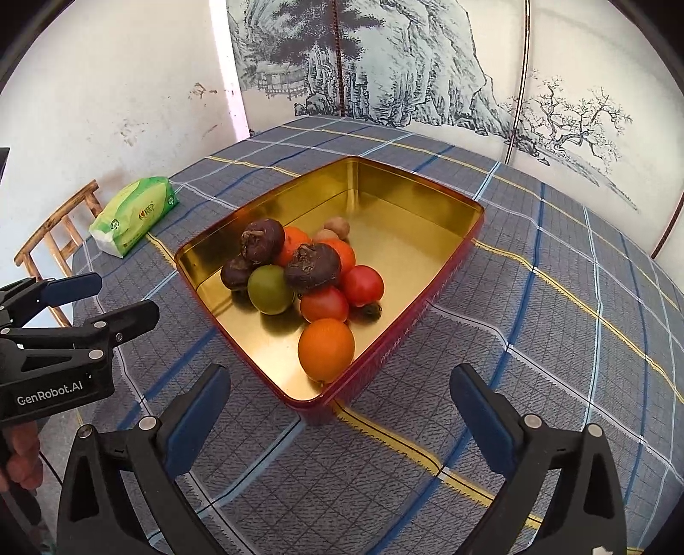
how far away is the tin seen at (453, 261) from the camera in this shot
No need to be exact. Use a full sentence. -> The distance between the camera and the tin seen at (453, 261) comes out to 181 mm.
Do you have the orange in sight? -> Yes.
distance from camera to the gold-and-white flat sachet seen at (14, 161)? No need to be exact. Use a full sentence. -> I'd need a view that shows the gold-and-white flat sachet, and this one doesn't.
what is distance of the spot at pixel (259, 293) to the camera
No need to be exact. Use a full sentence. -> Looking through the camera, the spot at pixel (259, 293) is about 188 mm away.
